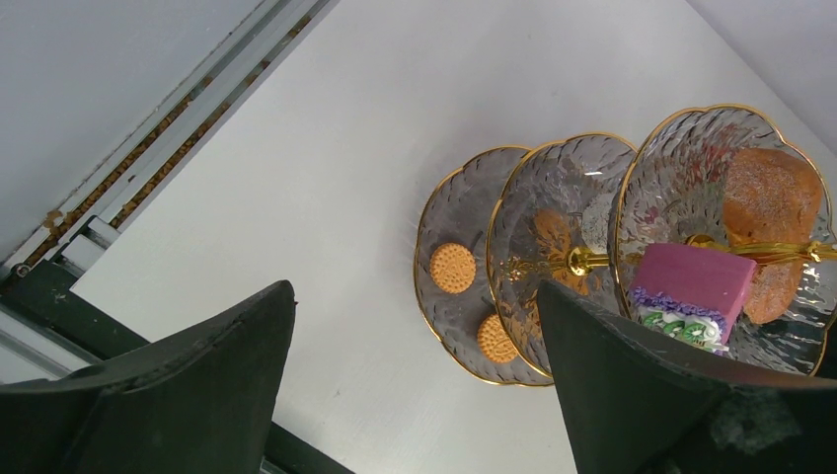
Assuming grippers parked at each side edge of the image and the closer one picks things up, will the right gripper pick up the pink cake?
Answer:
Yes.
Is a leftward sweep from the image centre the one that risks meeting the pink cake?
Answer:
No.
